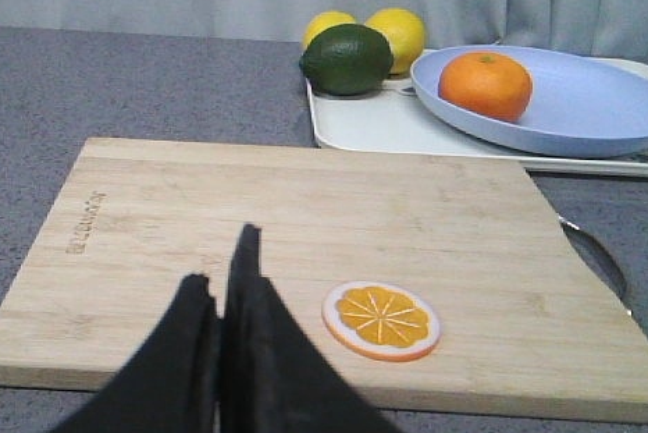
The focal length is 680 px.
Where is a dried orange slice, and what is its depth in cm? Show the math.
Pixel: (378, 319)
Edge pixels: (324, 302), (437, 340)
Span in the image = √((437 - 324)² + (340 - 302)²) = 119 px
True span ≈ 5.8 cm
Depth = focal length × true span / span in the image = 680 × 5.8 / 119 = 33.1 cm
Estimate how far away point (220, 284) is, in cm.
37.2
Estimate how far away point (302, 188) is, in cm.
46.6
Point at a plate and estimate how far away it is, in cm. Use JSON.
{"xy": [591, 109], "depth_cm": 65.3}
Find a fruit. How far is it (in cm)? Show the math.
Pixel: (348, 60)
Edge pixels: (301, 59), (392, 59)
Span in the image = 392 - 301 = 91 px
True span ≈ 8.5 cm
Depth = focal length × true span / span in the image = 680 × 8.5 / 91 = 63.5 cm
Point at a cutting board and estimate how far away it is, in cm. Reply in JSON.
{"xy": [540, 340], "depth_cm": 34.2}
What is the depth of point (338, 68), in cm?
62.8
